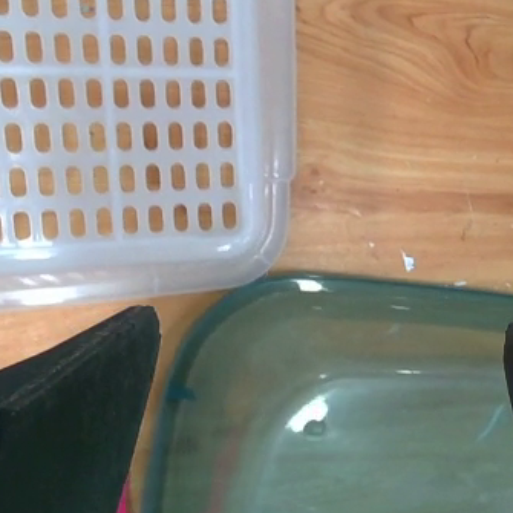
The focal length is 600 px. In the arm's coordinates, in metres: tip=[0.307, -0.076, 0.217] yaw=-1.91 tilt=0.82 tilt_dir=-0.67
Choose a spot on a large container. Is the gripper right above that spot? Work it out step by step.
Large container: at (368, 460)
Spot straight below the gripper: (216, 245)
Error right in the image ~ 0.100 m
Error up in the image ~ -0.146 m
Image right, in the arm's axes = (cos(yaw), sin(yaw)) = (cos(-1.91), sin(-1.91)) = (-0.333, -0.943)
Image up, in the arm's axes = (-sin(yaw), cos(yaw)) = (0.943, -0.333)
Move = error right * image right + error up * image up = 0.100 * (-0.333, -0.943) + (-0.146) * (0.943, -0.333) = (-0.171, -0.046) m
Goal = tip + move = (0.307, -0.076) + (-0.171, -0.046) = (0.136, -0.122) m
Length of the move = sqrt((-0.171)**2 + (-0.046)**2) = 0.177 m
Lined up (within 0.02 m)? 0.177 >= 0.02, so no
